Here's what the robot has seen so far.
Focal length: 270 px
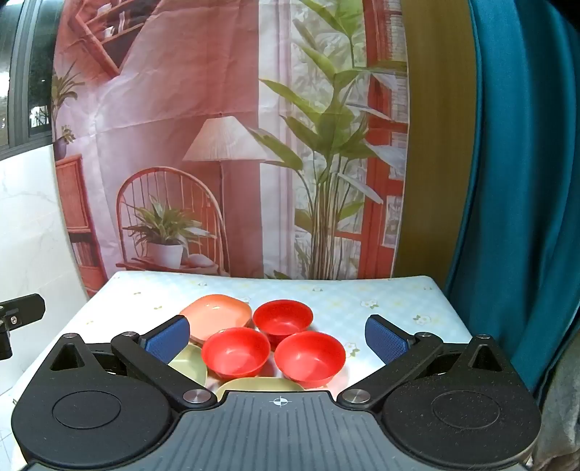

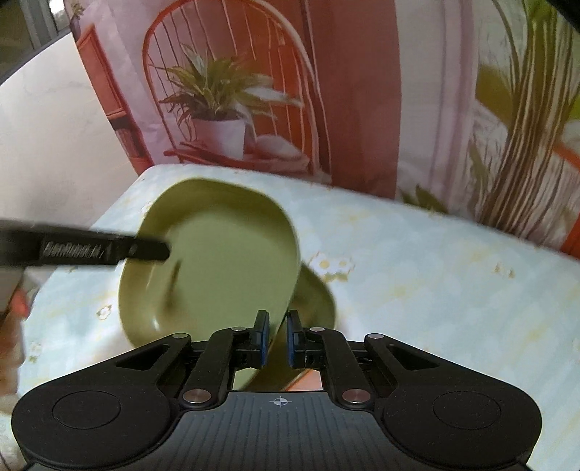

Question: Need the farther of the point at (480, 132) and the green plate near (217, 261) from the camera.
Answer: The point at (480, 132).

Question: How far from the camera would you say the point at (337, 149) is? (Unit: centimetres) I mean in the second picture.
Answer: 39.9 cm.

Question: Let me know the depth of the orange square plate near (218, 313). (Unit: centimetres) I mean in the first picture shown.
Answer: 60.8 cm.

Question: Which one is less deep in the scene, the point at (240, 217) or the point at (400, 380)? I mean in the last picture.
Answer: The point at (400, 380).

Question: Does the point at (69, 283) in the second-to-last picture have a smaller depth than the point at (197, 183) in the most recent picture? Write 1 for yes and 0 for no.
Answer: 0

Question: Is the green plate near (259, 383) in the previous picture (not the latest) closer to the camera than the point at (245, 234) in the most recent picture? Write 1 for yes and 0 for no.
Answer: 0

